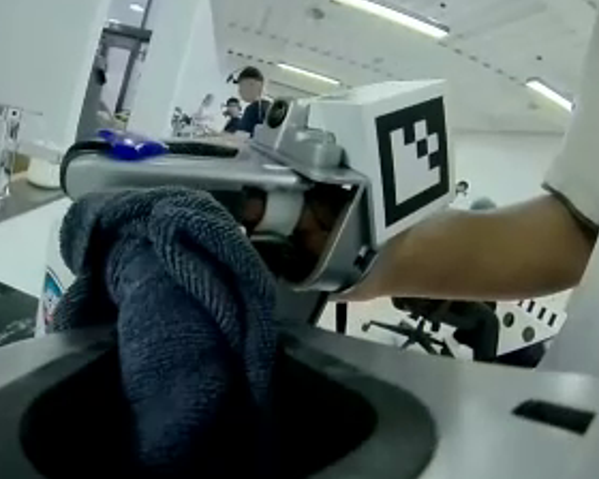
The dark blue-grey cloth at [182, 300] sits 8 cm from the camera.
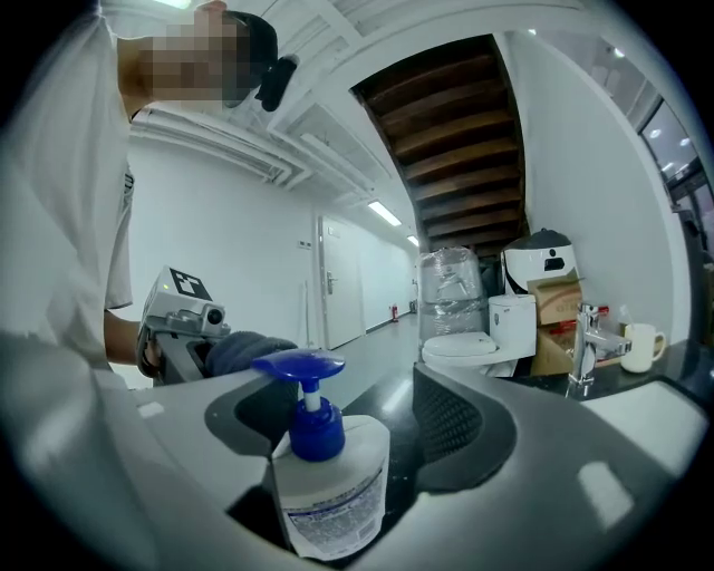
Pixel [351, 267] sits 280 cm from the camera.
